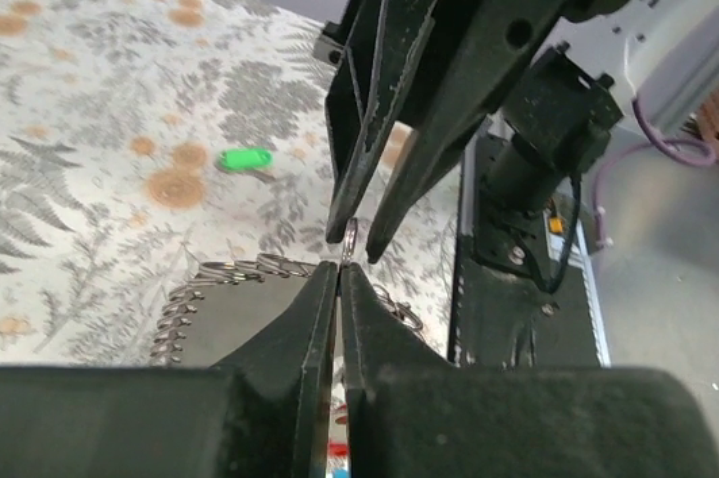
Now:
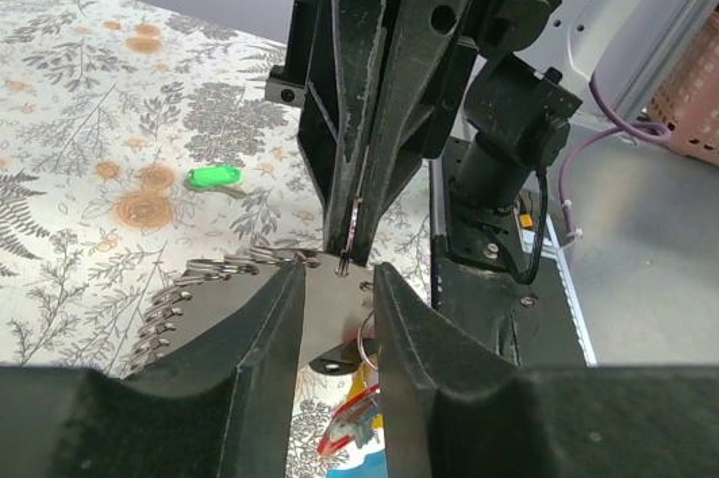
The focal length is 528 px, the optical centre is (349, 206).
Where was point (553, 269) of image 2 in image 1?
[578, 278]
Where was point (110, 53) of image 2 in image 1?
[152, 25]
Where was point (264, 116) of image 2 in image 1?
[299, 99]
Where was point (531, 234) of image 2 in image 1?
[560, 240]
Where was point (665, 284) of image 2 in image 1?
[694, 302]
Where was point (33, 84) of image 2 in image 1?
[75, 53]
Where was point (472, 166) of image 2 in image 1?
[505, 167]
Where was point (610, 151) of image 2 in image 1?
[650, 160]
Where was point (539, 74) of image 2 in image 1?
[588, 82]
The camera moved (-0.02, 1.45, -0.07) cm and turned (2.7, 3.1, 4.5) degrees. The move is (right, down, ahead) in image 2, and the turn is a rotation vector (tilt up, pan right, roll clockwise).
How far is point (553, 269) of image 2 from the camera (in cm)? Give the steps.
Same point in image 1: (578, 278)
Lens distortion: small
Corrected for the turn = (578, 278) rotated by (-2.7, -3.1, -4.5) degrees = (552, 285)
Parallax in y = 285 - 269 = 16 px
Pixels from centre = 285 - 206 = 79 px
Depth = (focal length × move down - pixels from centre × move ahead) / parallax = (528 × 1.45 - 79 × (-0.07)) / 16 = (765.6 - (-5.53)) / 16 = 771.13 / 16 = 48.2 cm
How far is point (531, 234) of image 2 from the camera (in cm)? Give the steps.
Same point in image 1: (560, 240)
Lens distortion: small
Corrected for the turn = (560, 240) rotated by (-2.7, -3.1, -4.5) degrees = (531, 249)
Parallax in y = 249 - 234 = 15 px
Pixels from centre = 249 - 206 = 43 px
Depth = (focal length × move down - pixels from centre × move ahead) / parallax = (528 × 1.45 - 43 × (-0.07)) / 15 = (765.6 - (-3.01)) / 15 = 768.61 / 15 = 51.2 cm
